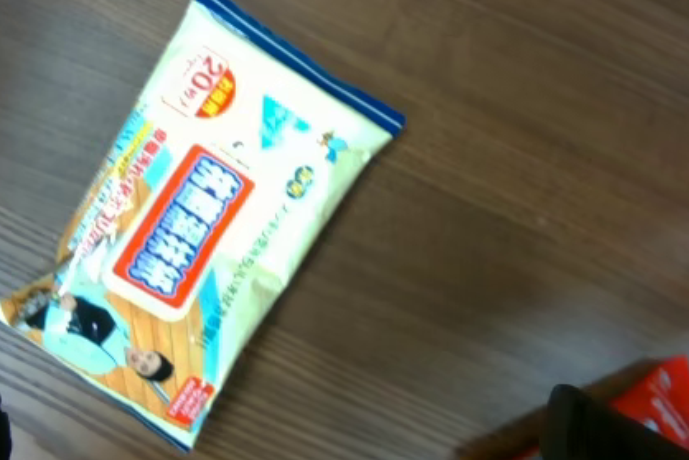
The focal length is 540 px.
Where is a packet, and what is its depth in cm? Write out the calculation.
Position in the image: (248, 142)
Edges: (87, 380), (301, 55)
Size in the image = √((301 - 87)² + (380 - 55)²) = 389 px
Actual size ≈ 21.4 cm
Distance = focal length × actual size / size in the image = 540 × 21.4 / 389 = 29.7 cm
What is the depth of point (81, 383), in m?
0.33
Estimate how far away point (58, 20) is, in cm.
31.1
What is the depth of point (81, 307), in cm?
27.8
